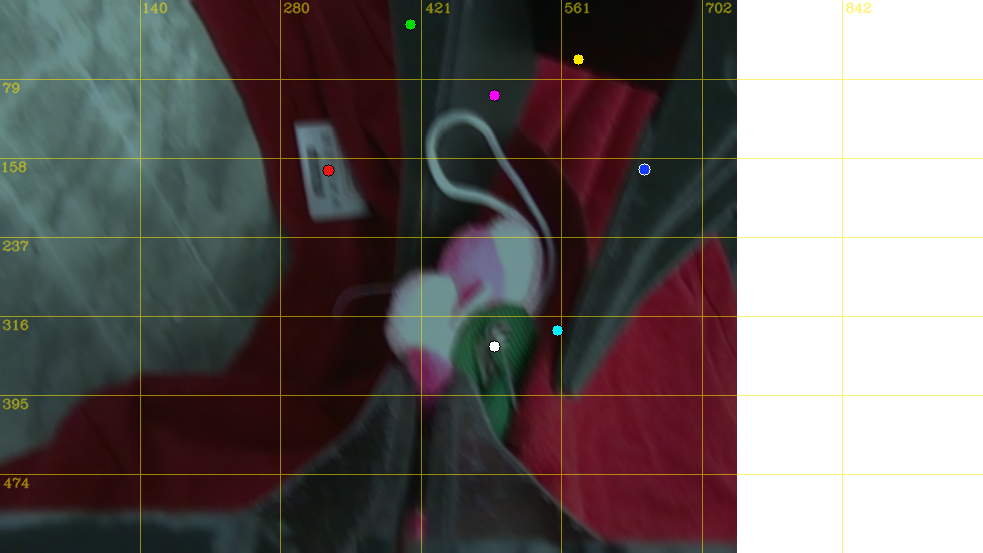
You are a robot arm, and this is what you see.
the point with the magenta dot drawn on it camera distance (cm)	16.6
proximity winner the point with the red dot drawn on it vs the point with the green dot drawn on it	point with the green dot drawn on it
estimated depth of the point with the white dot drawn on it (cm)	15.2
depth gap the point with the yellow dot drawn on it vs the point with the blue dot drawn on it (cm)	4.9
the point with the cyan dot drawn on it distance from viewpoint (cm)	16.7
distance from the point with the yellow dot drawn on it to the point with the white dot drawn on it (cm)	7.8
